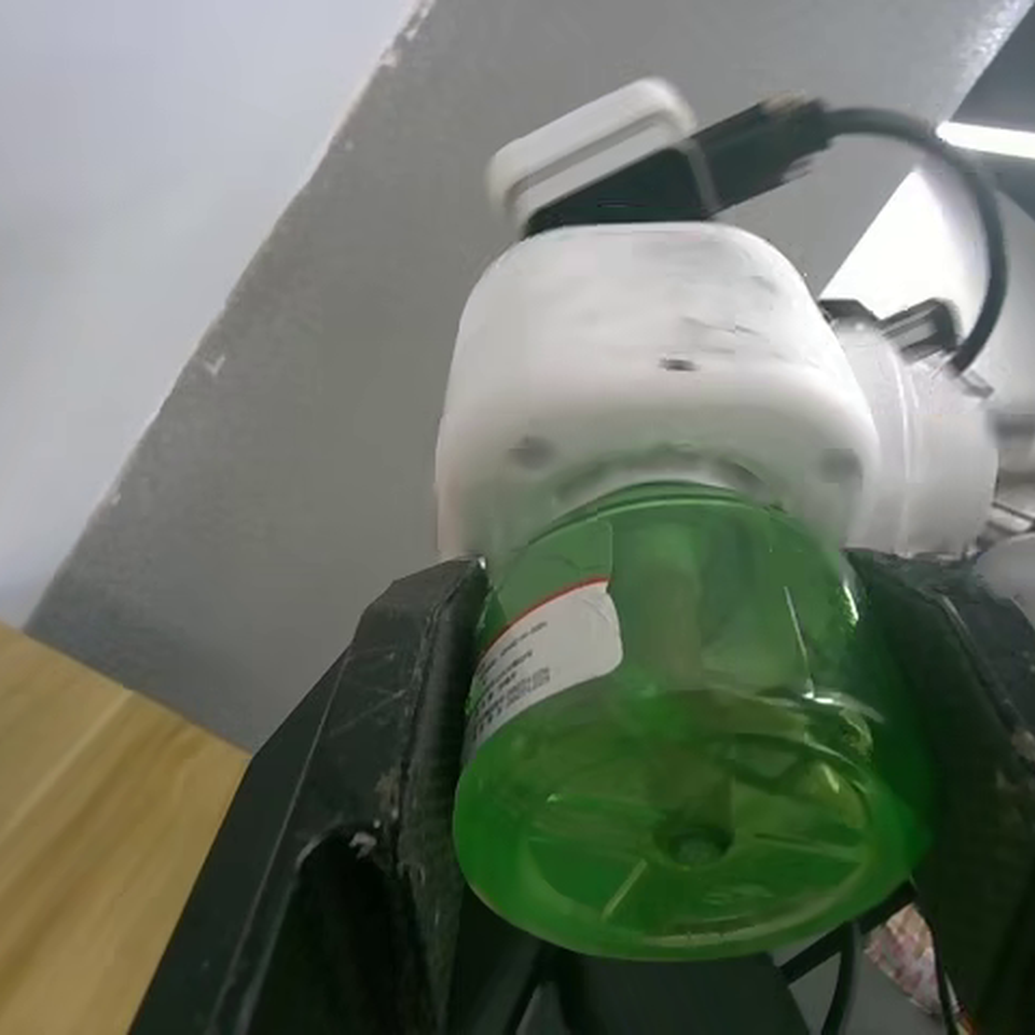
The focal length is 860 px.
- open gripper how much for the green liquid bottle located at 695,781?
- Approx. 3.8 cm
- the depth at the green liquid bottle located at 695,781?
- Approx. 7.1 cm
